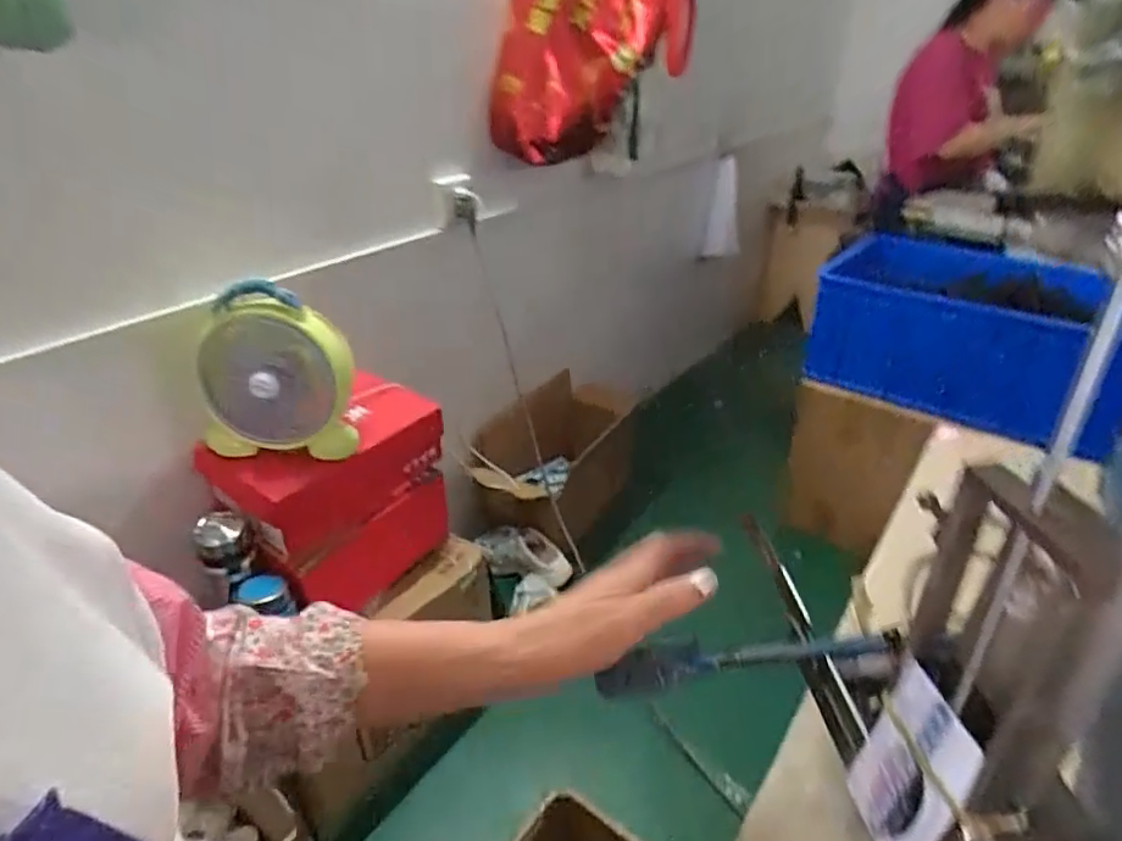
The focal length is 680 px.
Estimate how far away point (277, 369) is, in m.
0.962
